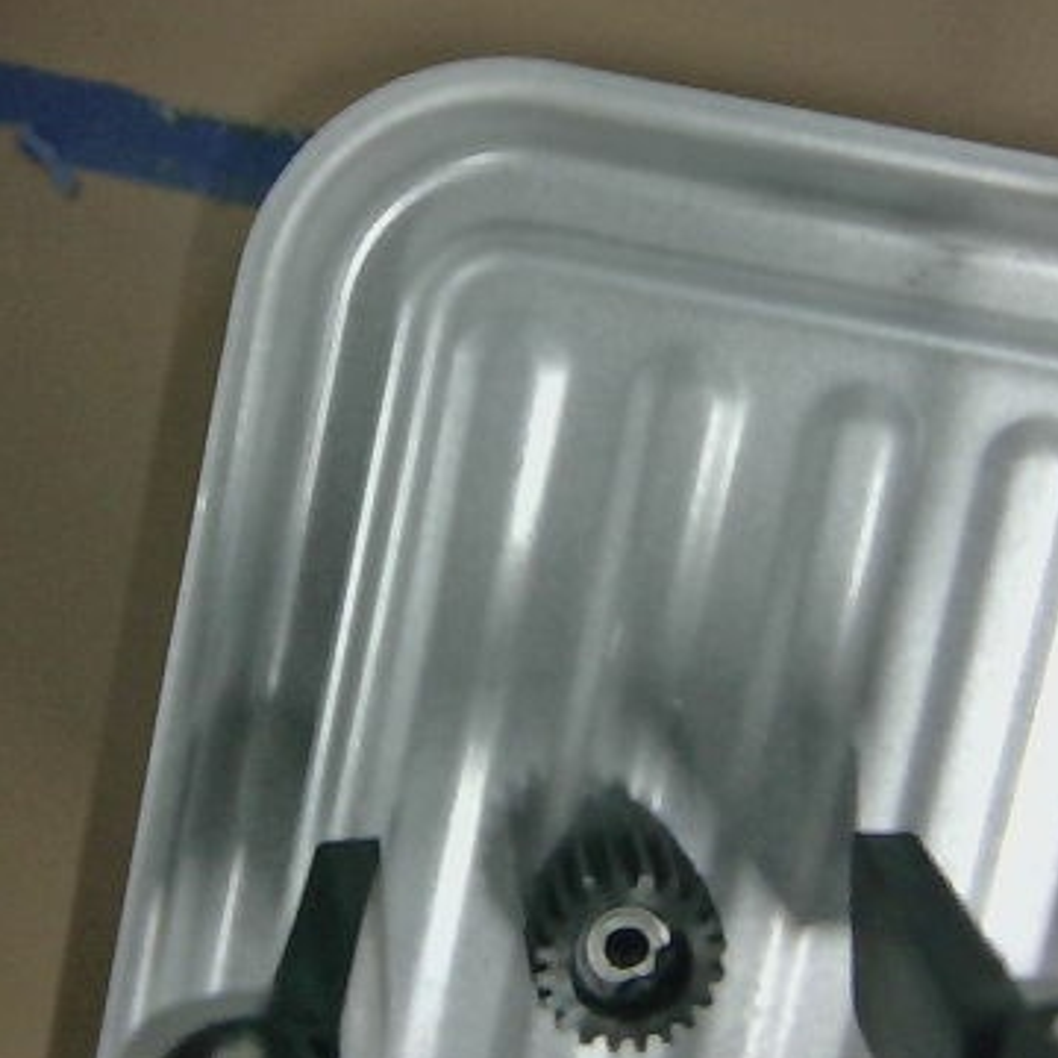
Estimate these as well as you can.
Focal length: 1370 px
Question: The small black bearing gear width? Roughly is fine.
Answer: 22 millimeters

